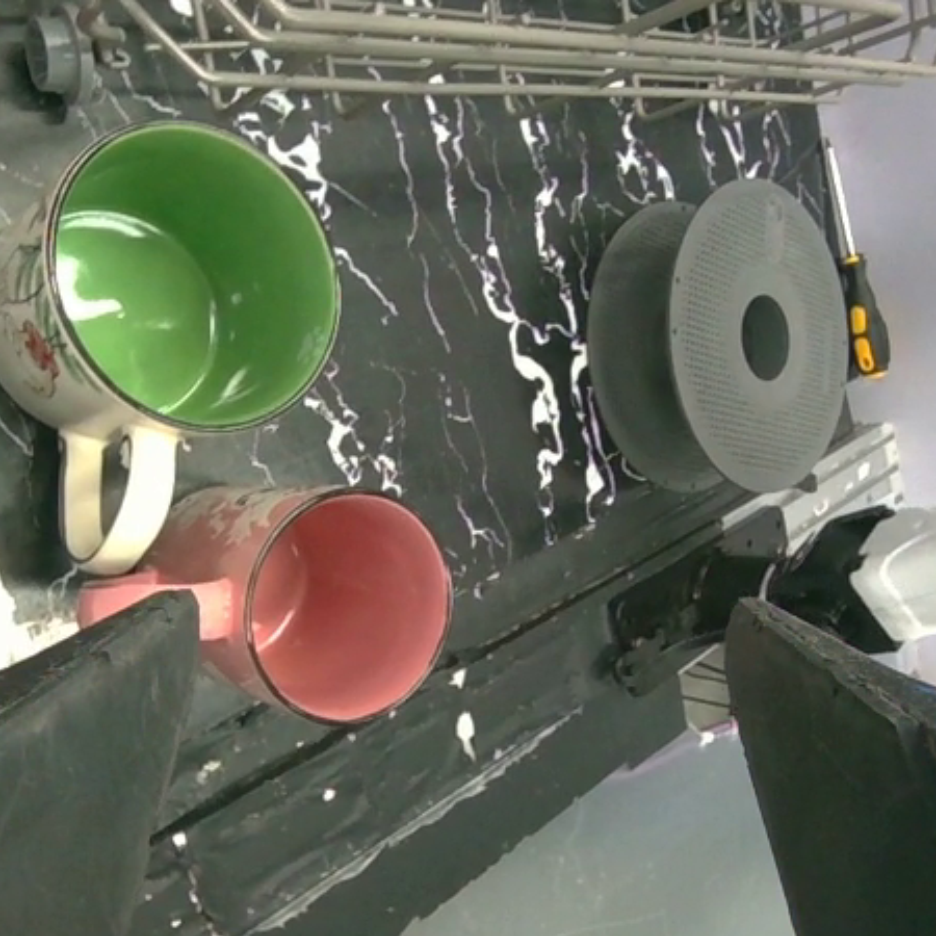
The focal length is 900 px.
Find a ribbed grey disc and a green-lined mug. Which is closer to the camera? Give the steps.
Ribbed grey disc: at (756, 310), depth ≈ 58.4 cm
Green-lined mug: at (154, 290), depth ≈ 37.6 cm
Depths: 37.6 < 58.4
Closer to the camera: green-lined mug
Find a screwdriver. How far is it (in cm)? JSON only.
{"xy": [872, 352], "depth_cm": 75.3}
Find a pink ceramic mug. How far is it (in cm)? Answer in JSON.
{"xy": [308, 566], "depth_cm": 41.0}
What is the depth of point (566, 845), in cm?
56.5
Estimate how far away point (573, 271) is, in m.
0.555
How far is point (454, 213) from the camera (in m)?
0.496
